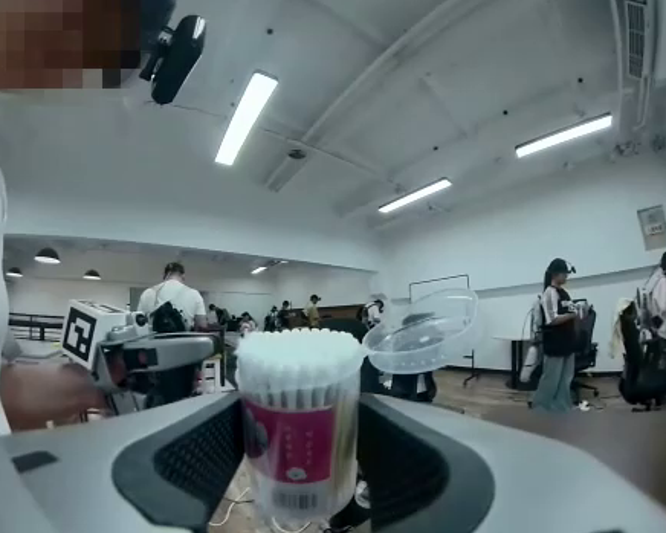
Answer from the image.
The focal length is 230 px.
the spot at pixel 388,290 minus the spot at pixel 200,249 depth (m) = 2.29
the spot at pixel 159,234 camera depth (m) = 2.78
the spot at pixel 486,284 distance to camera (m) = 3.80
